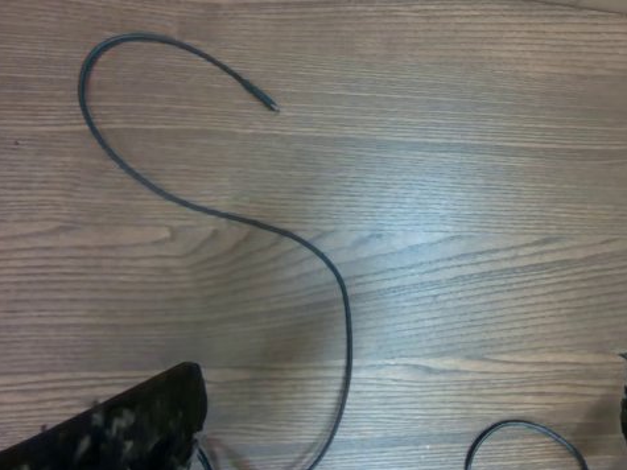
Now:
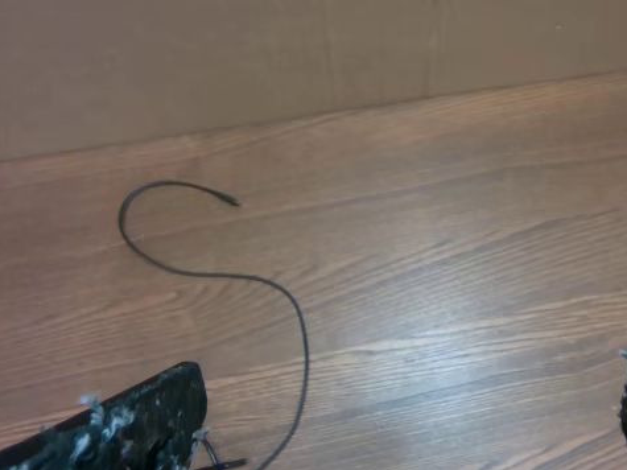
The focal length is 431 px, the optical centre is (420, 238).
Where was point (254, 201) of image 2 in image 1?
[299, 108]
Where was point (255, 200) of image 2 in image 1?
[302, 106]
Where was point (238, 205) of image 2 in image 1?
[274, 109]
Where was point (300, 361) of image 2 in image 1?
[338, 365]
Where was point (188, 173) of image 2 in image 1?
[198, 30]
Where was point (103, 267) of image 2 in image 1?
[51, 162]
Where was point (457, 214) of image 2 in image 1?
[575, 203]
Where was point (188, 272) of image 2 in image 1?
[189, 202]
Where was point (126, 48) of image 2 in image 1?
out of view
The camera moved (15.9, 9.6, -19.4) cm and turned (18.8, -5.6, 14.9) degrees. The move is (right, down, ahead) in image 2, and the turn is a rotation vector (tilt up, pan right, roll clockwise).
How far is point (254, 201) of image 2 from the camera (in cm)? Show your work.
Same point in image 1: (299, 108)
Lens distortion: small
With the camera's turn undone = (299, 108) rotated by (-18.8, 5.6, -14.9) degrees = (337, 281)
Disparity in x = 337 − 254 = 83 px
Pixels from centre = 337 − 420 = -83 px
Depth = (focal length × move right − pixels from centre × move ahead) / disparity = (431 × 15.9 − (-83) × (-19.4)) / 83 = (6852.9 − 1610.2) / 83 = 5242.7 / 83 = 63.2 cm
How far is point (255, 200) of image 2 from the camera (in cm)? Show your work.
Same point in image 1: (302, 106)
Lens distortion: small
With the camera's turn undone = (302, 106) rotated by (-18.8, 5.6, -14.9) degrees = (339, 278)
Disparity in x = 339 − 255 = 84 px
Pixels from centre = 339 − 420 = -81 px
Depth = (focal length × move right − pixels from centre × move ahead) / disparity = (431 × 15.9 − (-81) × (-19.4)) / 84 = (6852.9 − 1571.4) / 84 = 5281.5 / 84 = 62.9 cm
